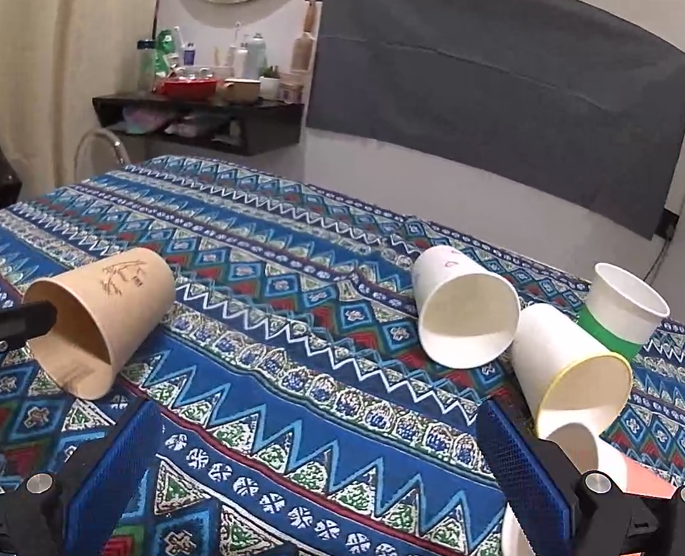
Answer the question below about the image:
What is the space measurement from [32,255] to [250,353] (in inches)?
9.46

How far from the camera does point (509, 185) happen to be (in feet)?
3.413

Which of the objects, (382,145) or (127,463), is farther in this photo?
(382,145)

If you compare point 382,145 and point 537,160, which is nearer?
point 537,160

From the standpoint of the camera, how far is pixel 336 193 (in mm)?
549

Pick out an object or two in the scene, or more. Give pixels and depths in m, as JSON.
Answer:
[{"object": "yellow-rimmed cup", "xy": [569, 369], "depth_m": 0.186}, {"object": "white cup", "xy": [464, 313], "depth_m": 0.266}, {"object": "green-banded cup", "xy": [622, 309], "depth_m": 0.228}]

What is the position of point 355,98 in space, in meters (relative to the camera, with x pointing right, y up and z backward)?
(0.045, 0.542, -1.089)

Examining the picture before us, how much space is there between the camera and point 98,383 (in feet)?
0.600

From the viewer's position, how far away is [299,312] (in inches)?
11.13

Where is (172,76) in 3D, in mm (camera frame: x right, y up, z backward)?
(-553, 685, -1095)

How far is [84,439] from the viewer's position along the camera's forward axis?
152 millimetres

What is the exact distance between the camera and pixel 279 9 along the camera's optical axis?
3.391 feet

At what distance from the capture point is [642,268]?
3.162ft

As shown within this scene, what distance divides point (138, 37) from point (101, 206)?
112.0cm

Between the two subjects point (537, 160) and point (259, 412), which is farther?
point (537, 160)

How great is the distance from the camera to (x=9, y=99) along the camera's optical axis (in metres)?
0.742

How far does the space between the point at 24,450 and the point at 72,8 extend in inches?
50.15

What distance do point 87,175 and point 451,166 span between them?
1159 millimetres
